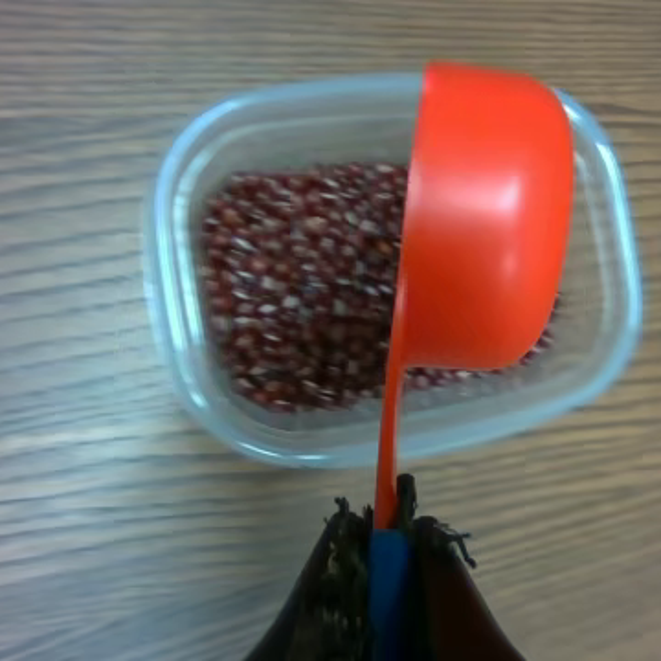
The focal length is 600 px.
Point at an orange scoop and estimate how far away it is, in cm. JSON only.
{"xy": [491, 175], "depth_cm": 9.9}
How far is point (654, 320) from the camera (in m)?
0.299
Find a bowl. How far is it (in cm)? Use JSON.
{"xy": [287, 127], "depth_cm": 18.6}
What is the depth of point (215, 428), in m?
0.167
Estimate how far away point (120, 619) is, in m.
0.221
